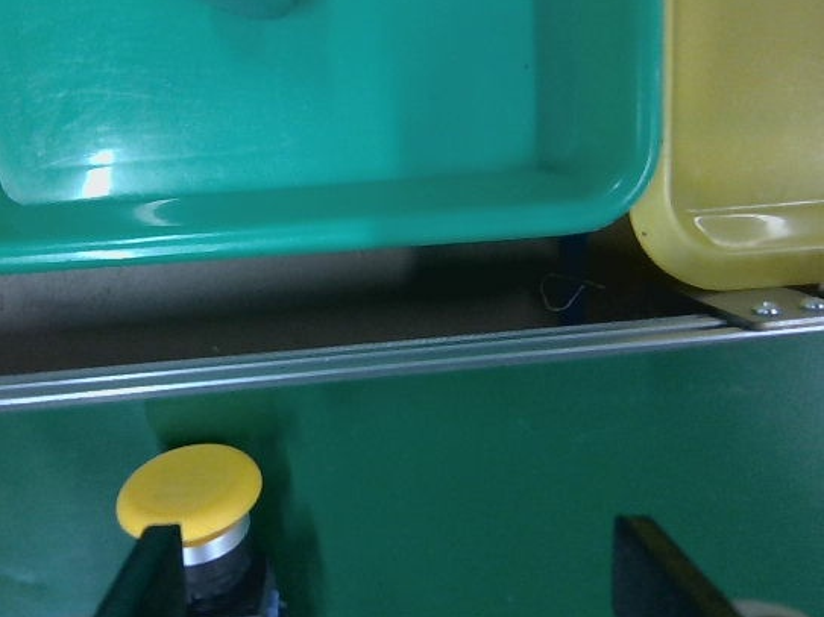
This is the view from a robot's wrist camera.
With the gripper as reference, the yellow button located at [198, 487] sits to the left.
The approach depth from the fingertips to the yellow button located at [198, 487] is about 1.2 in.
